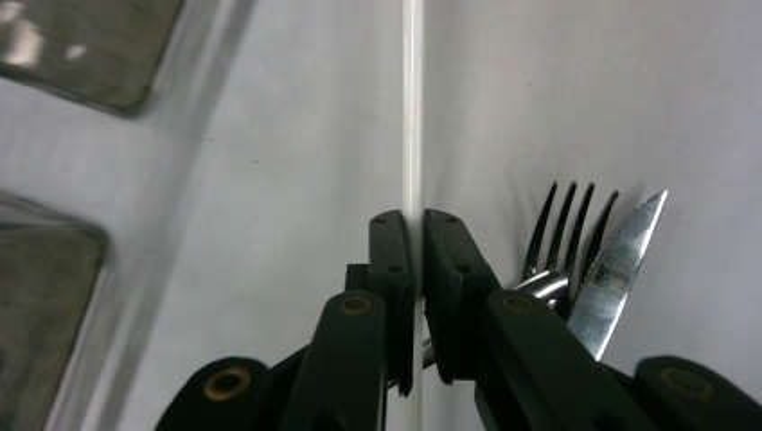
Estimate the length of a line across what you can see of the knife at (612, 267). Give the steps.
Actual size ≈ 1.4 cm
Opposite edges: (596, 260), (635, 277)
Size in pixels = sqrt((635 - 596)^2 + (277 - 260)^2) = 43 px
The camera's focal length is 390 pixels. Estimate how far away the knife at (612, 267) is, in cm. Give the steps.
Depth = focal length * actual size / size in pixels = 390 * 1.4 / 43 = 12.7 cm
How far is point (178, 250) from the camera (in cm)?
14.5
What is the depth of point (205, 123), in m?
0.144
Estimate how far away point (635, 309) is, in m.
0.132
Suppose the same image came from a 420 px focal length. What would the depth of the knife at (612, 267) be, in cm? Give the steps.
Depth = focal length * actual size / size in pixels = 420 * 1.4 / 43 = 13.7 cm
